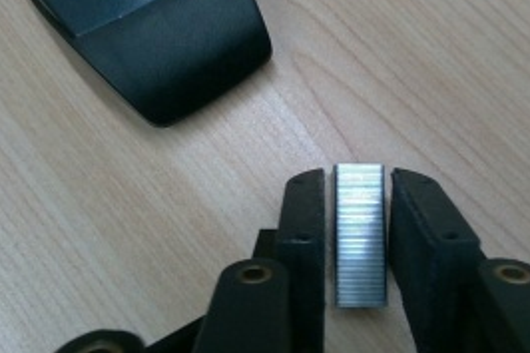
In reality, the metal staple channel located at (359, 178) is 0.4 inches wide.
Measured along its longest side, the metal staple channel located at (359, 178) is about 1.2 inches.
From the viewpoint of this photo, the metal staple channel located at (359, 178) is 3.8 inches away.
